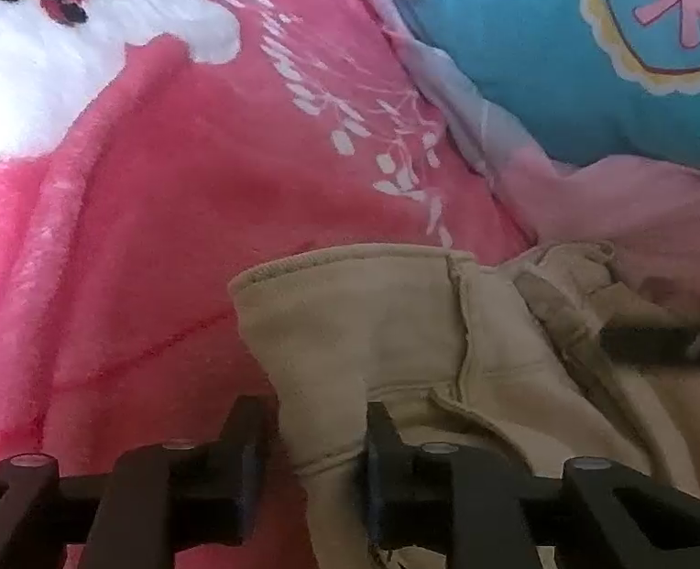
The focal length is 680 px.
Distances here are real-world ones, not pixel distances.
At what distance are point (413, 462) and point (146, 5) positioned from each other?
0.20m

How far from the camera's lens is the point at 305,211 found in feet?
0.75

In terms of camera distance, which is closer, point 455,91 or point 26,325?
point 26,325

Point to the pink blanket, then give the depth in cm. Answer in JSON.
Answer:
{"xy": [13, 239], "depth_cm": 14.6}

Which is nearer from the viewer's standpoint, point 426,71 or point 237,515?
point 237,515

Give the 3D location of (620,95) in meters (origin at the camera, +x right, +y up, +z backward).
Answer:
(0.152, 0.104, -0.350)

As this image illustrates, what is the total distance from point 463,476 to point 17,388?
9.6cm

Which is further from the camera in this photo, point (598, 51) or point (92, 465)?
point (598, 51)

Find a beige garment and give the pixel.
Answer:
(398, 331)

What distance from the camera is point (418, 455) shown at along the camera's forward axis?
4.26 inches

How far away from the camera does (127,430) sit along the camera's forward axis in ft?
0.47

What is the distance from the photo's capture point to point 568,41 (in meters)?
0.36

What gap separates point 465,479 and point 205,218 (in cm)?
11.5

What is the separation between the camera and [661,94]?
1.097 ft

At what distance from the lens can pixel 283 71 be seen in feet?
0.97

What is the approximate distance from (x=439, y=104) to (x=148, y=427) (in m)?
0.34

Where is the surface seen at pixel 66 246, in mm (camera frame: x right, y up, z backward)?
(-65, 8, -148)

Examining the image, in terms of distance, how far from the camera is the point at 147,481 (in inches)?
3.54

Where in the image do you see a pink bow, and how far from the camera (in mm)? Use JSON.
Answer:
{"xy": [687, 1], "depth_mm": 312}

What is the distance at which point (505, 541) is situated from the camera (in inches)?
3.08
